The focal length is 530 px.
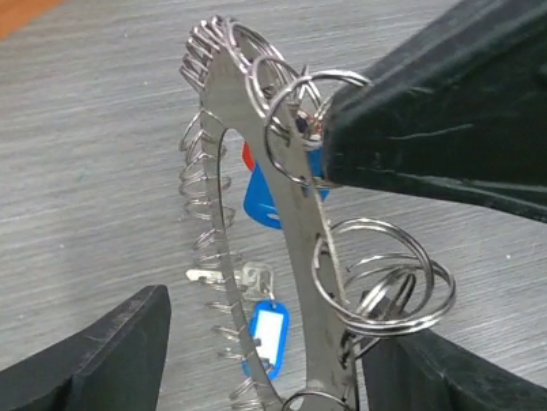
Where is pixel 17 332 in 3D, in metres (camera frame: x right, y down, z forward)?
(-0.145, 0.072, 0.294)

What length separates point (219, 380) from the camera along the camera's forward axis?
30.0cm

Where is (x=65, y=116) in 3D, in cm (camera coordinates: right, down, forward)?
(-13.5, -5.8, 34.9)

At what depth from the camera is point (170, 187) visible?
1.117ft

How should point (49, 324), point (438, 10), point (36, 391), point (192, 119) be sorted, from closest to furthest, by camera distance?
point (36, 391) < point (49, 324) < point (192, 119) < point (438, 10)

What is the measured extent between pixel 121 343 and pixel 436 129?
0.068 m

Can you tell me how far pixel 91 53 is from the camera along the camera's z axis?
1.211 ft

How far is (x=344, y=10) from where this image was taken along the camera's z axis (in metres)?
0.416

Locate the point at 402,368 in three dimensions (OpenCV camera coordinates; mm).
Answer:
(24, 31, 99)

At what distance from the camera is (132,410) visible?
0.351 ft

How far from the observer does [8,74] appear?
0.354 metres

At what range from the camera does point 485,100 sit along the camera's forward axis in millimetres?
82

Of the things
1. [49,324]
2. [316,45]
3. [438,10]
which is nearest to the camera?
[49,324]

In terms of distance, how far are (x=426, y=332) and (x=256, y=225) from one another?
9.25 inches

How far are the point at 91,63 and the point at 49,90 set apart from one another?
0.034 m

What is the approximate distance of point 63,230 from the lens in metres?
0.320

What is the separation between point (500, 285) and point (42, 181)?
0.300 meters

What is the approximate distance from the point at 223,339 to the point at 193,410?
4.3 cm

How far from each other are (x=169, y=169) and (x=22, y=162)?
0.091 m

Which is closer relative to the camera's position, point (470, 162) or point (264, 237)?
point (470, 162)

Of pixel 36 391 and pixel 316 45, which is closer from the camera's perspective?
pixel 36 391

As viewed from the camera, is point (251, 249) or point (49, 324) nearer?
point (49, 324)

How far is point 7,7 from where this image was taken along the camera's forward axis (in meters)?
0.348
